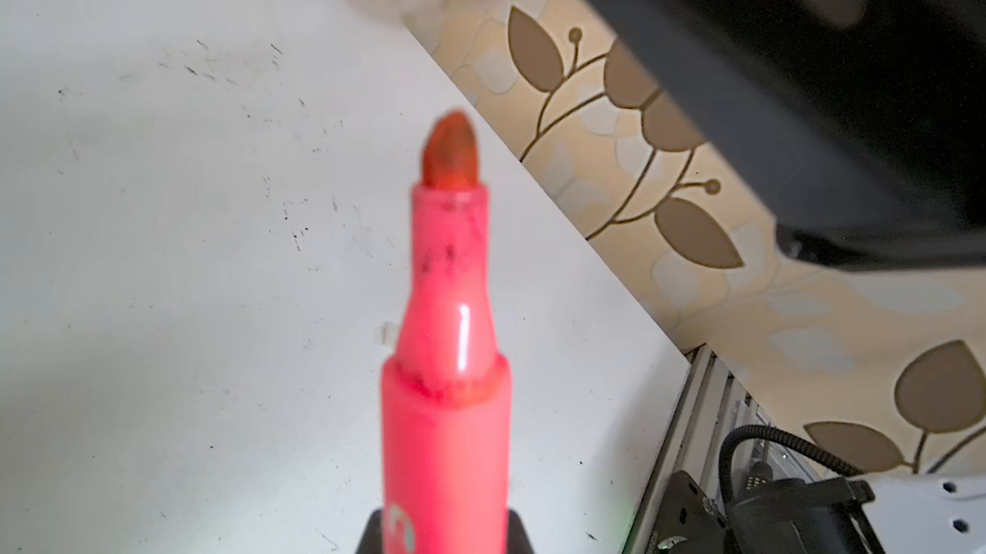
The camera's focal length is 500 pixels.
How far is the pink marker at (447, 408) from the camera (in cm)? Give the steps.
Real size ~ 1.5 cm
Edge pixels: (383, 408), (509, 408)
Size in pixels = 509 - 383 = 126 px
Depth = focal length * real size / size in pixels = 500 * 1.5 / 126 = 6.0 cm
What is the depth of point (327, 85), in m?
0.50
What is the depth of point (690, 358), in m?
0.62
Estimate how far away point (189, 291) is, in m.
0.31
